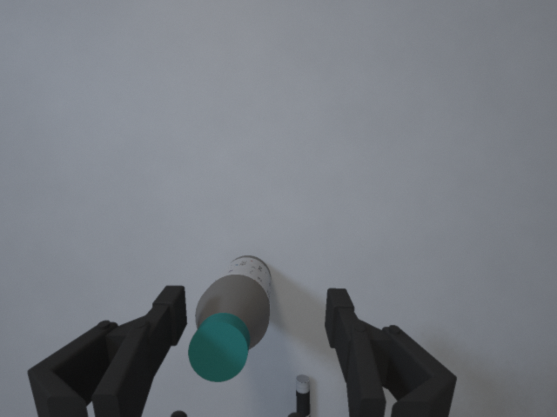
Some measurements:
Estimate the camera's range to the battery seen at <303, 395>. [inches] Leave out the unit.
10.7

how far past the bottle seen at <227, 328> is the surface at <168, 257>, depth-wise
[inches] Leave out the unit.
6.0

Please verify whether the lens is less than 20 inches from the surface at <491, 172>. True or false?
true

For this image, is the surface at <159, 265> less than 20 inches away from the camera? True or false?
true

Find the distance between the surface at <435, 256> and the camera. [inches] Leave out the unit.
11.5

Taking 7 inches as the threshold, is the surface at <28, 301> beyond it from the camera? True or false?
true

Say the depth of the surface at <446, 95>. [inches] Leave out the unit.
11.7

